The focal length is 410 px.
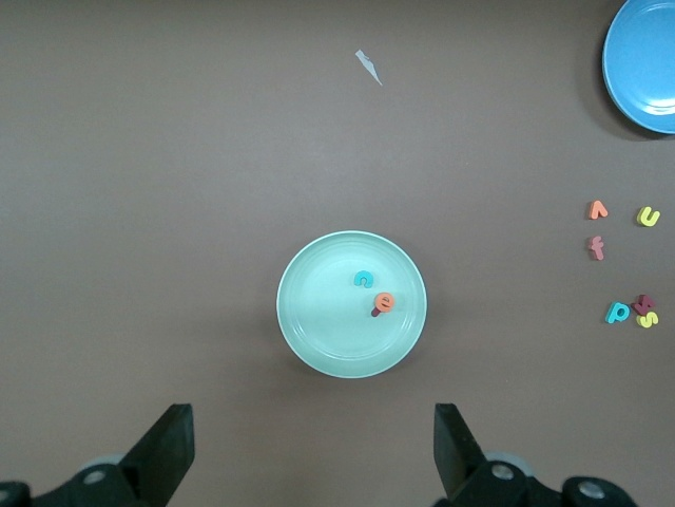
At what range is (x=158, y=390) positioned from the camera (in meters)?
0.569

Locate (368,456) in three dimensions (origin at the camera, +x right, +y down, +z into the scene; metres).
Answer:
(0.040, 0.284, 0.582)

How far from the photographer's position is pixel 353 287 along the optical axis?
556 mm

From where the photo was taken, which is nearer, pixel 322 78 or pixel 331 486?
pixel 322 78

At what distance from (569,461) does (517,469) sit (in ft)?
2.000

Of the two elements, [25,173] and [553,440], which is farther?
[553,440]

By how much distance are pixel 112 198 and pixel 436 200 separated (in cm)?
43.7

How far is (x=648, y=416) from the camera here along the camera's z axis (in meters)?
0.584

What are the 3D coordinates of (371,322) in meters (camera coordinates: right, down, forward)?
(0.042, 0.088, 0.559)

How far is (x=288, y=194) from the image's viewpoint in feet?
1.806

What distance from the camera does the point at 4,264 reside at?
55.2 cm

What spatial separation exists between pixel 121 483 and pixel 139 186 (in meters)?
0.518

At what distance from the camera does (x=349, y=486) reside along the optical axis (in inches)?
23.02

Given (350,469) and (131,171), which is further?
(350,469)

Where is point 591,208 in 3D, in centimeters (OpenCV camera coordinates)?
(34.4, -6.8, 55.7)

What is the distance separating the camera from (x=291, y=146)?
1.789ft

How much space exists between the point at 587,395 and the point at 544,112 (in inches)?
15.82

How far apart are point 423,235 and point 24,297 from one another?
1.815 feet

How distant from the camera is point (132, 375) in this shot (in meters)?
0.567

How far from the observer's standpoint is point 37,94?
534mm

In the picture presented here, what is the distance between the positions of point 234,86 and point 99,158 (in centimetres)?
20.5
